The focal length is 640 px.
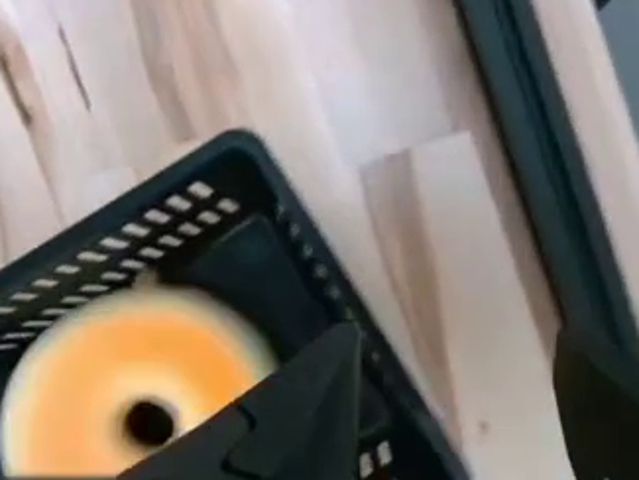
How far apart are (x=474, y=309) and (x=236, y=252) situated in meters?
0.082

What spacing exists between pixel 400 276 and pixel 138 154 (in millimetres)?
96

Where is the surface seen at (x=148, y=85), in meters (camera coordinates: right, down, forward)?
(-0.056, -0.051, 0.221)

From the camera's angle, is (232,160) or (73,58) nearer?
(232,160)

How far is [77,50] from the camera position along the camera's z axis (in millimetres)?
223

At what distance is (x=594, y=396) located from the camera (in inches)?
3.31

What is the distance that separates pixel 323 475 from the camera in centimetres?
7.7

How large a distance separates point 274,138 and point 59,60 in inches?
2.96

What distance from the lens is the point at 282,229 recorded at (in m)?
0.210

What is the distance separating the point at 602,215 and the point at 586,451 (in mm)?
127

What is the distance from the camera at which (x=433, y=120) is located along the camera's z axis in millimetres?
213

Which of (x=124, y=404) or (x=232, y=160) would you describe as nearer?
(x=232, y=160)

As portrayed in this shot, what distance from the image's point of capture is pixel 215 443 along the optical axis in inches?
2.64

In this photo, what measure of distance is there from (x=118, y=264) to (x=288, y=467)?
143 millimetres

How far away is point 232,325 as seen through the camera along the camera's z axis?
196mm

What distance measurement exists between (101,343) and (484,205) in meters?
0.126

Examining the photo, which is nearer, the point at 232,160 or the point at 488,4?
the point at 232,160

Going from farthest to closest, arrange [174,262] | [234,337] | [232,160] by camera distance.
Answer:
[174,262]
[234,337]
[232,160]

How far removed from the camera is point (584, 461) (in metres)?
0.088

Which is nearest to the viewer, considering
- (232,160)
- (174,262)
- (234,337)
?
(232,160)

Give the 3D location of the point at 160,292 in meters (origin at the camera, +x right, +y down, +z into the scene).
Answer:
(-0.048, 0.016, 0.205)

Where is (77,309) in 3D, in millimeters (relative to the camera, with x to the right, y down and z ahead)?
(-71, 21, 200)

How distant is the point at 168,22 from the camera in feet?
0.722
